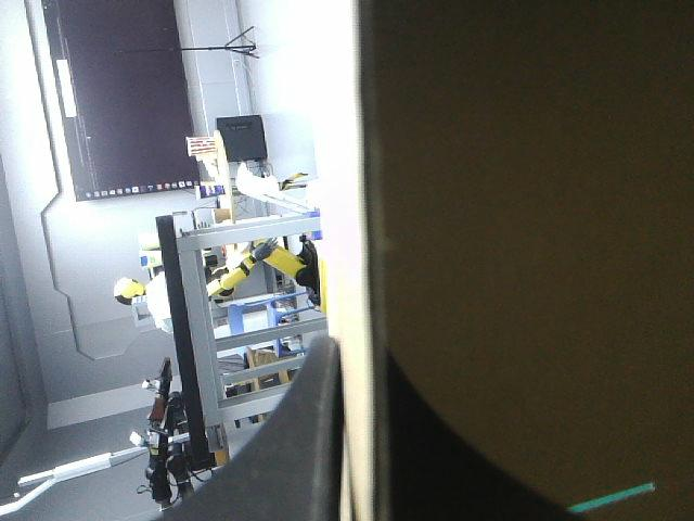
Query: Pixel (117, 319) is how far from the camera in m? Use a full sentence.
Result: The distance from the camera to pixel (117, 319) comes out to 5.92 metres.
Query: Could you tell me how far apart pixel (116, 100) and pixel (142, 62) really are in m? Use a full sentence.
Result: Measured point to point, pixel (116, 100) and pixel (142, 62) are 0.51 metres apart.
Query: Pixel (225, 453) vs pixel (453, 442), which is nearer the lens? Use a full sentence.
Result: Comparing how far pixel (225, 453) and pixel (453, 442) are from the camera, the nearer is pixel (453, 442).
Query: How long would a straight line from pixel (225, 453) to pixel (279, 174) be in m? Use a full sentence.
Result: The distance from pixel (225, 453) to pixel (279, 174) is 3.83 metres.
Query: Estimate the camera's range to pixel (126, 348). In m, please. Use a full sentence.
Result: Seen from the camera, pixel (126, 348) lies at a depth of 5.98 metres.
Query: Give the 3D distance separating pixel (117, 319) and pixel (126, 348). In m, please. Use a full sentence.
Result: The vector from pixel (117, 319) to pixel (126, 348) has a length of 0.35 metres.
